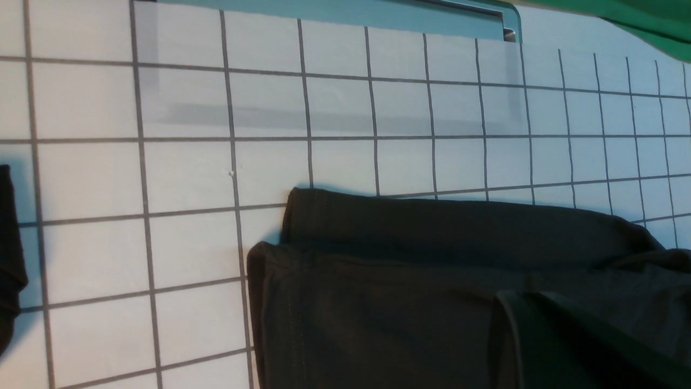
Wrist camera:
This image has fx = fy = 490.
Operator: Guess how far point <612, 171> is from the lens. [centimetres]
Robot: 42.4 centimetres
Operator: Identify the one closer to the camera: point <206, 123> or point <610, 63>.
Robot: Point <206, 123>
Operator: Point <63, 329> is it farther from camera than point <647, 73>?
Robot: No
